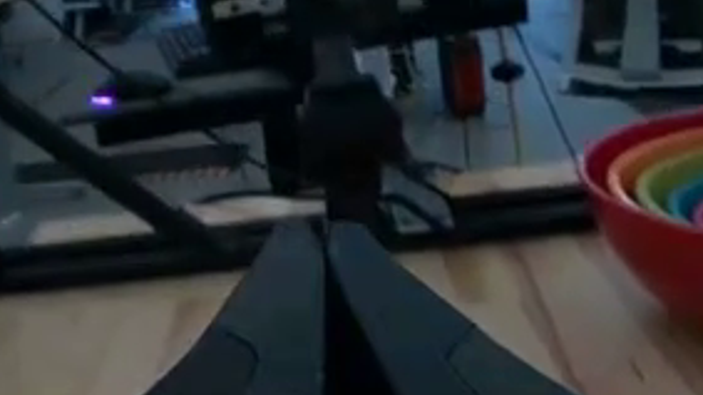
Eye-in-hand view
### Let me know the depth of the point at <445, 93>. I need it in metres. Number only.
3.892

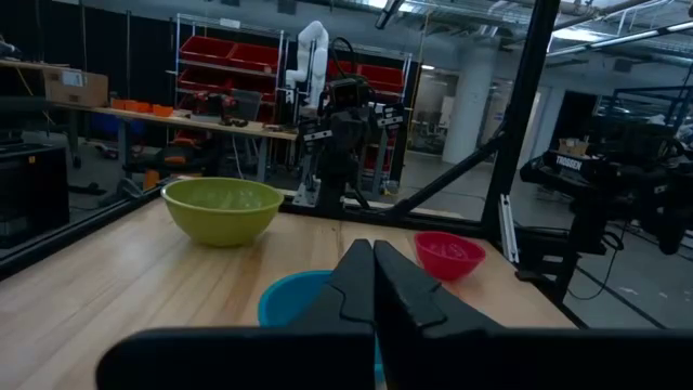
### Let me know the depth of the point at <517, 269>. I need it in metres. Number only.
0.650

